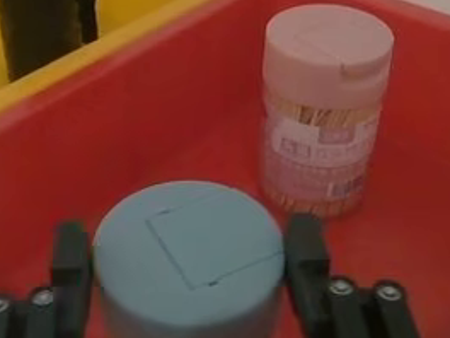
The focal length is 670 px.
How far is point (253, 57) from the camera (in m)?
0.345
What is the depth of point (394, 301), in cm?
14.7
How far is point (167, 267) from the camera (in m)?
0.160
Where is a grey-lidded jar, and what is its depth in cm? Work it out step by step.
Position in the image: (186, 265)
Edges: (98, 279), (282, 279)
Size in pixels = 282 − 98 = 184 px
True size ≈ 4.4 cm
Distance from the camera = focal length × true size / size in pixels = 670 × 4.4 / 184 = 16.0 cm
